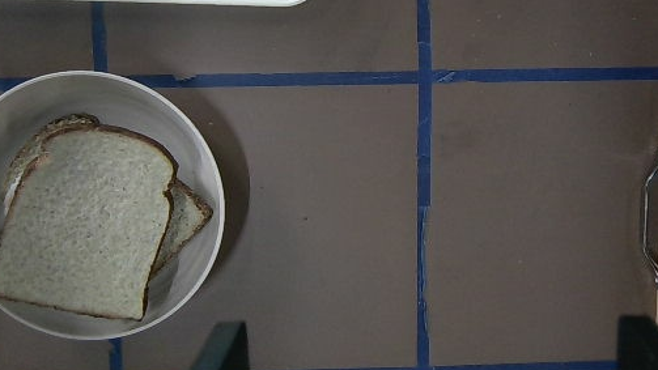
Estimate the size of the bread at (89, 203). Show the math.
True size ≈ 13.3 cm
Edges: (61, 308), (111, 127)
Apparent size = √((111 − 61)² + (308 − 127)²) = 188 px
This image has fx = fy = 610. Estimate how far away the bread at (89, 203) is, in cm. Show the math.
Depth = focal length × true size / apparent size = 610 × 13.3 / 188 = 43.2 cm
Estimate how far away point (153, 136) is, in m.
0.462
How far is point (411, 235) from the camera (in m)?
0.479
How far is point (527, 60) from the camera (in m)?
0.469
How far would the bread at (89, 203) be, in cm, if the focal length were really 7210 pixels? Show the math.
Depth = focal length × true size / apparent size = 7210 × 13.3 / 188 = 510.1 cm
